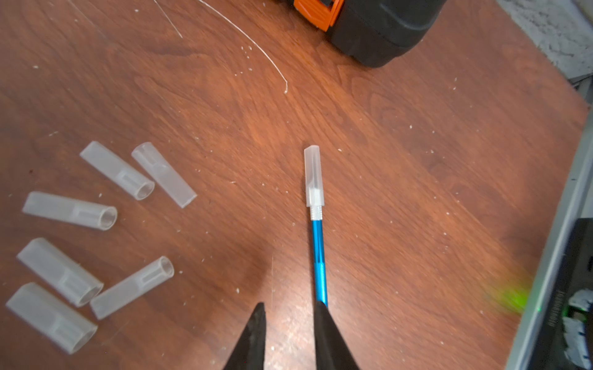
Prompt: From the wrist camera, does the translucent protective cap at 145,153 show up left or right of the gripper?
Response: left

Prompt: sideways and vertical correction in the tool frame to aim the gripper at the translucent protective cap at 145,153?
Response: 9.1 centimeters to the left, 4.9 centimeters up

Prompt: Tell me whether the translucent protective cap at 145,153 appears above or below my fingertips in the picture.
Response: above

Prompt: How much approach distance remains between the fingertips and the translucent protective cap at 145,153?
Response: ~6.3 centimeters

